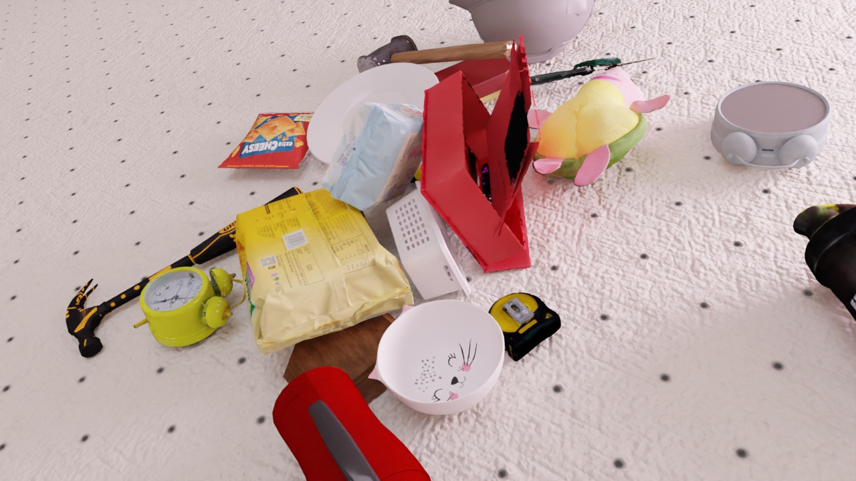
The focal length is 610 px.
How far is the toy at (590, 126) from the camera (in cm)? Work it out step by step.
Opposite edges: (535, 171), (667, 95)
Actual size across the view ≈ 18.7 cm
Size in the image = √((667 - 535)² + (171 - 95)²) = 152 px
Depth = focal length × actual size / size in the image = 610 × 18.7 / 152 = 75.0 cm
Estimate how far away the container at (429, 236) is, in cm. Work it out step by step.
Opposite edges: (417, 184), (467, 295)
Actual size across the view ≈ 13.2 cm
Size in the image = √((467 - 417)² + (295 - 184)²) = 122 px
Depth = focal length × actual size / size in the image = 610 × 13.2 / 122 = 66.0 cm
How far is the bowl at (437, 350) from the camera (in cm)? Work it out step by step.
Opposite edges: (376, 358), (504, 358)
Actual size across the view ≈ 11.7 cm
Size in the image = 504 - 376 = 128 px
Depth = focal length × actual size / size in the image = 610 × 11.7 / 128 = 55.8 cm
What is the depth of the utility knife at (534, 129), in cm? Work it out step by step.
Opposite edges: (414, 180), (549, 113)
Actual size across the view ≈ 20.5 cm
Size in the image = √((549 - 414)² + (180 - 113)²) = 151 px
Depth = focal length × actual size / size in the image = 610 × 20.5 / 151 = 82.8 cm
